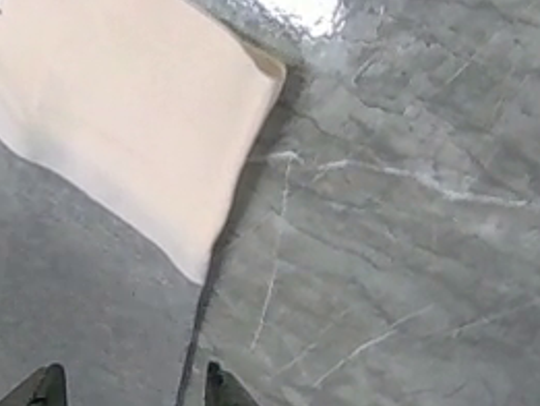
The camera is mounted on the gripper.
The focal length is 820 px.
Please verify whether the lens is less than 10cm from the spot at 296,162. (yes/no)
No.

distance the spot at 296,162 and the spot at 418,46
(in centimeters)
4.5cm.

Seen from the camera, which is farther off, the spot at 418,46 or the spot at 185,307?
The spot at 185,307.

I'd like the distance from the camera to the spot at 346,199. (in centimeters)
22.8cm.

Distance from camera to the spot at 34,361: does it exceed 40cm? (yes/no)
No.

